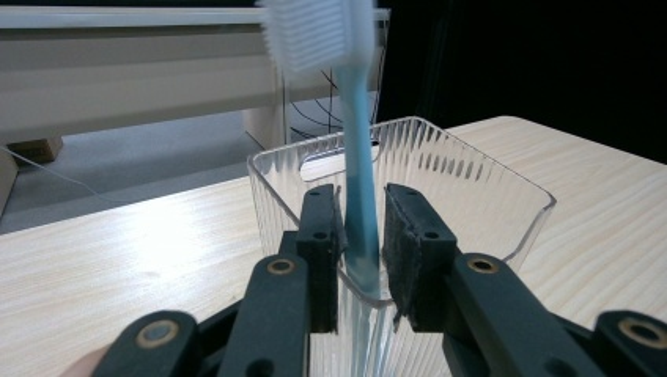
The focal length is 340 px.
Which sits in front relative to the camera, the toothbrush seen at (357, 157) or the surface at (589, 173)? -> the toothbrush seen at (357, 157)
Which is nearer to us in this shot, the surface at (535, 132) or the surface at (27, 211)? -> the surface at (535, 132)
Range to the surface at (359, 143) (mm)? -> 89 mm
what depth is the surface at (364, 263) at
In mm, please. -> 96 mm
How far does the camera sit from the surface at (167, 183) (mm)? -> 1578 mm
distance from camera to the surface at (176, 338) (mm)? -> 55 mm
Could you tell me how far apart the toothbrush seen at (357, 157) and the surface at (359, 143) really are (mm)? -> 4 mm
